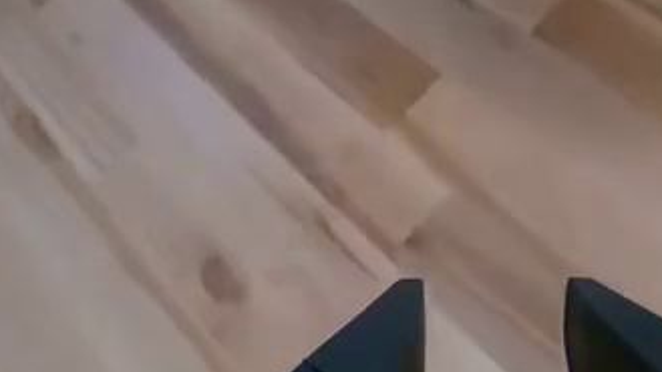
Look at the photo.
Q1. Estimate how far from the lens the spot at pixel [481, 232] is. Round it.
A1. ~0.30 metres

Q2. Nearer to camera: the spot at pixel [453, 196], or the spot at pixel [81, 274]?
A2. the spot at pixel [453, 196]

Q3. For the log: distance between the spot at pixel [481, 232] and the spot at pixel [471, 133]? Round it.
A3. ~0.05 metres

Q4. Camera-to-spot at pixel [471, 133] range? Round it.
A4. ~0.32 metres

Q5. Need depth of the spot at pixel [654, 85] from the camera. Round it.
A5. ~0.29 metres

